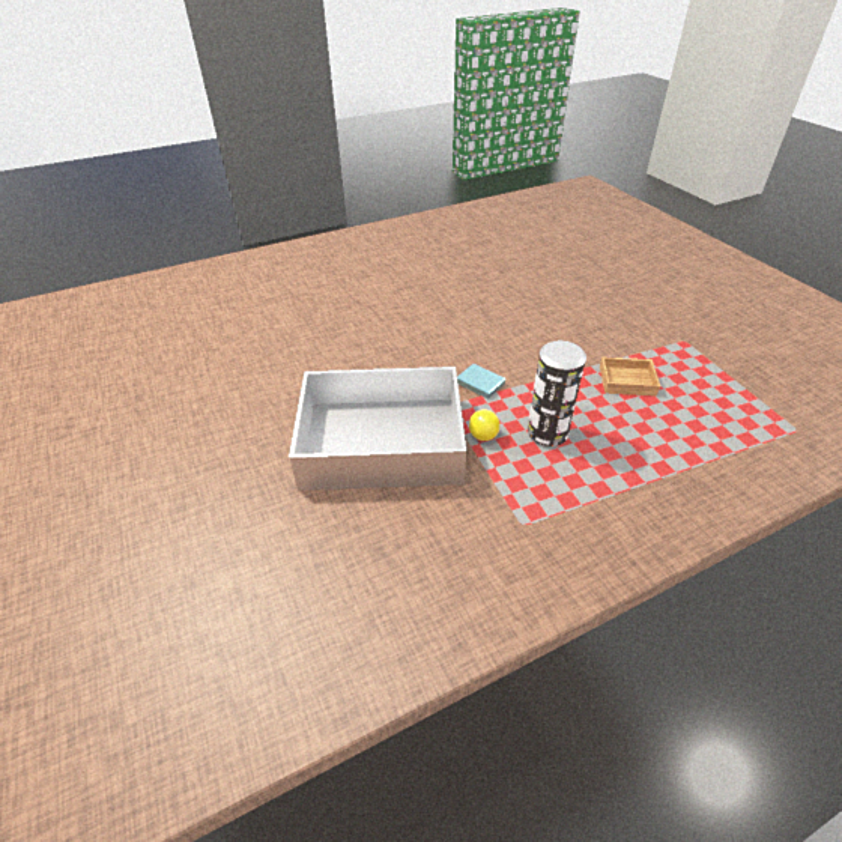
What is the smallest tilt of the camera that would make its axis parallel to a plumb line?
about 47 degrees
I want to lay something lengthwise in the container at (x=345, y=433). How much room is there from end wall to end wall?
about 0.193 meters
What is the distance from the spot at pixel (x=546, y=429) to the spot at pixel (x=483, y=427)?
about 0.078 meters
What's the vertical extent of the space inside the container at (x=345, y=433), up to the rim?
about 0.054 meters
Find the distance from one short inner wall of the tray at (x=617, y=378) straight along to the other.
about 0.067 meters
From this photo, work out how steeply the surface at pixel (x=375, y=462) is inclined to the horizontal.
about 89 degrees
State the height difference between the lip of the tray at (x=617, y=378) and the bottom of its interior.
about 0.016 meters
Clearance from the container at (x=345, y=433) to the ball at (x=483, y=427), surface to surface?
about 0.013 meters
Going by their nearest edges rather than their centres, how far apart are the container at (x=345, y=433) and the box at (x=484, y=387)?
about 0.030 meters
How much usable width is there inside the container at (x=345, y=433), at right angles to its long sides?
about 0.148 meters
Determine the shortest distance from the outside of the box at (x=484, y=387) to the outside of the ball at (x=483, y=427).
about 0.055 meters
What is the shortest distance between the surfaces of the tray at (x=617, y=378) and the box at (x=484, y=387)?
about 0.141 meters
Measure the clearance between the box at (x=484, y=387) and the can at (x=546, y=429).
about 0.075 meters
